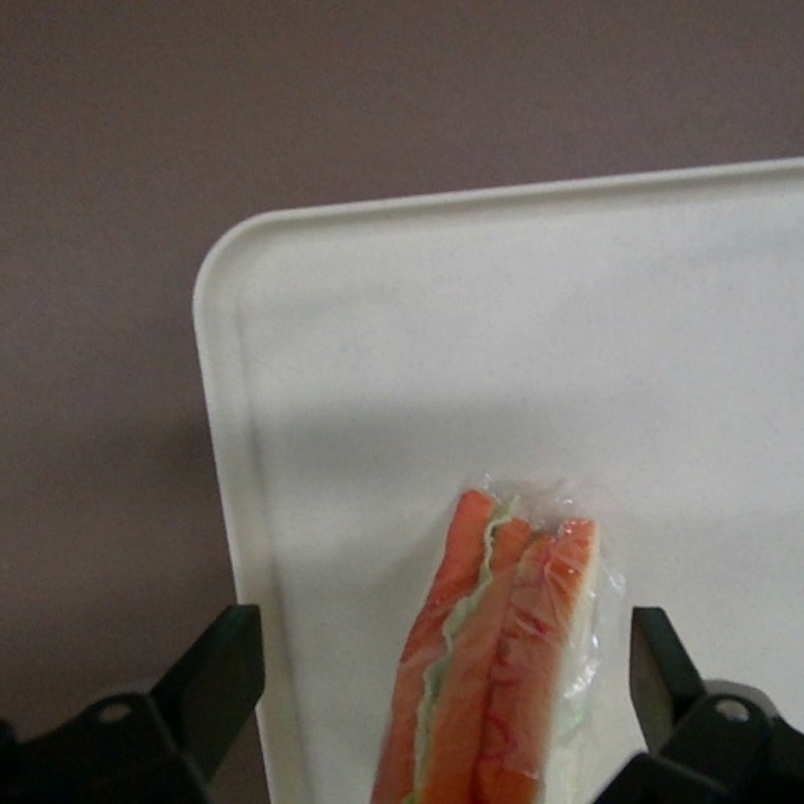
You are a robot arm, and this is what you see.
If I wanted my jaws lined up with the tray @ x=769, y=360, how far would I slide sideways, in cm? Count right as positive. 11.0
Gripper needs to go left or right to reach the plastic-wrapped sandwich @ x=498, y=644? right
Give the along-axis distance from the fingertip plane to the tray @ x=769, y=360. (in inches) 3.2
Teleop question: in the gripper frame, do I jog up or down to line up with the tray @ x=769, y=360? up
